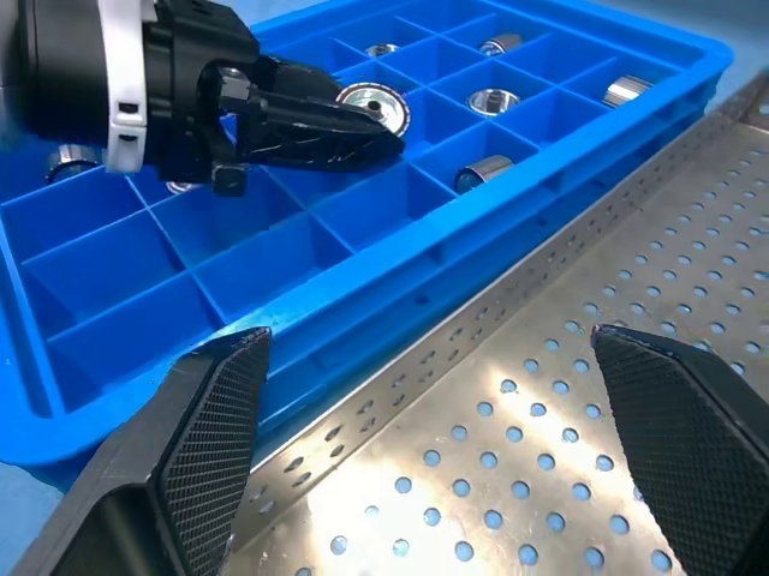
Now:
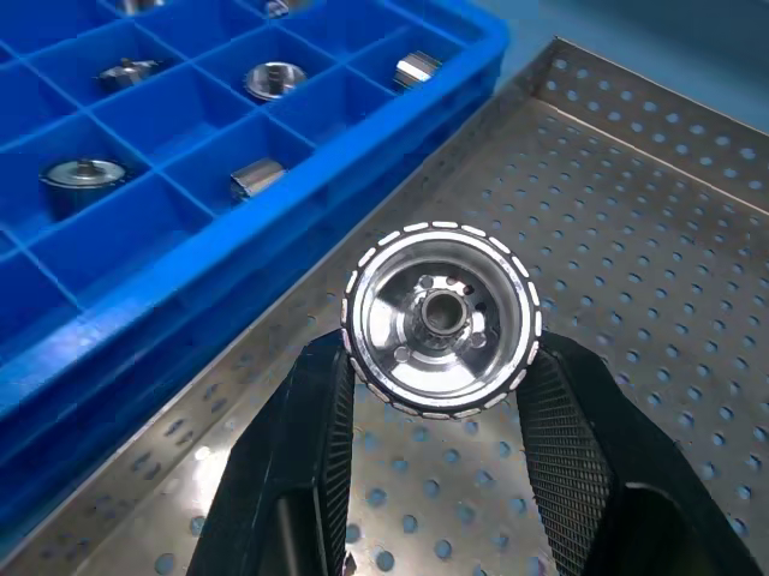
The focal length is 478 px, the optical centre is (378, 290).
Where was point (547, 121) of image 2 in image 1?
[760, 144]
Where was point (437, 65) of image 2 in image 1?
[649, 86]
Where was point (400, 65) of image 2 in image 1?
[611, 87]
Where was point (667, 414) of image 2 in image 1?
out of view
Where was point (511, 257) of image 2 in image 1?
moved
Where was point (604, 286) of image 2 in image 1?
out of view
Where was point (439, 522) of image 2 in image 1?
hidden
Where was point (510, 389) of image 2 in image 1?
on the gripper
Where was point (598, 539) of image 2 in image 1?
on the gripper
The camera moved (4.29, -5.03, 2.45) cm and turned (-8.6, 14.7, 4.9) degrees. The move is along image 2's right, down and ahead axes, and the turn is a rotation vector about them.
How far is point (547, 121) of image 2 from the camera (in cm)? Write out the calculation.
Match in image 1: (760, 144)
Lens distortion: small
With the camera's turn undone = (760, 144) rotated by (8.6, -14.7, -4.9) degrees = (591, 65)
Parallax in y = 65 - 121 = -56 px
Pixels from centre = 65 - 290 = -225 px
Depth = (focal length * move down - pixels from centre * move ahead) / parallax = (478 * (-5.03) - (-225) * 2.45) / (-56) = (-2404.34 - (-551.25)) / (-56) = -1853.09 / (-56) = 33.1 cm
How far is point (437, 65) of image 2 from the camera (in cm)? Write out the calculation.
Match in image 1: (649, 86)
Lens distortion: small
With the camera's turn undone = (649, 86) rotated by (8.6, -14.7, -4.9) degrees = (499, 4)
Parallax in x = 499 - 437 = 62 px
Pixels from centre = 499 - 378 = 121 px
Depth = (focal length * move right - pixels from centre * move ahead) / parallax = (478 * 4.29 - 121 * 2.45) / 62 = (2050.62 - 296.45) / 62 = 1754.17 / 62 = 28.3 cm
